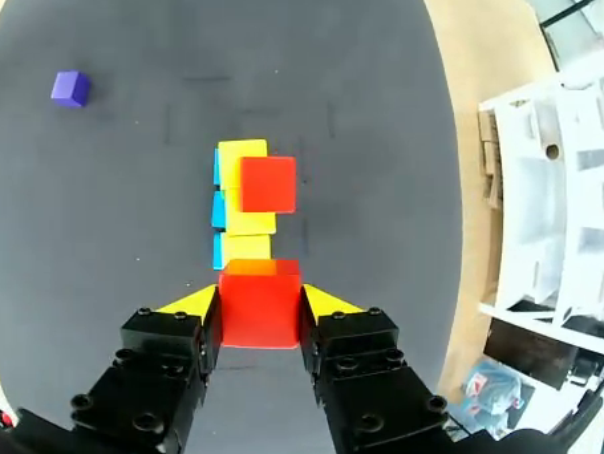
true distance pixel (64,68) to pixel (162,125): 15.5 centimetres.
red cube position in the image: (259,308)
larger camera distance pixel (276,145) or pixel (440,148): Pixel (440,148).
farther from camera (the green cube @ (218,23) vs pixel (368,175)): Not found.
